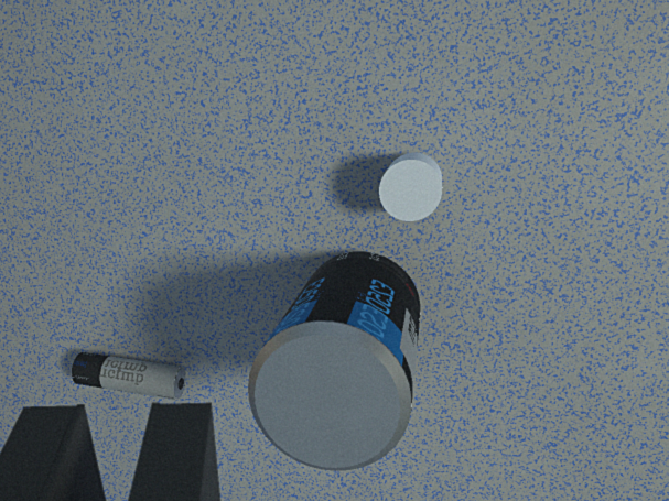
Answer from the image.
Is the can near (341, 365) still farther away than 9 centimetres along the line the tool tip is pointing?
yep

Give the depth of the battery near (129, 376) relative to the camera. (in centimeters) A rough figure will do.
~39 centimetres

Lateral offset, tool tip to the can near (341, 365), in centimeters? A rough figure will do.
5 centimetres to the right

Is the closest approach of the TCP's axis to the cylinder near (411, 187) within 5 centimetres?
nope

Horizontally speaking, is the spot at (409, 194) right of the tool tip?
yep

From fingertips to the spot at (600, 460), what's the distance, in centimeters? A rough figure will do.
~34 centimetres

Right or left: which way to slide the gripper toward the spot at (572, 394)?
right

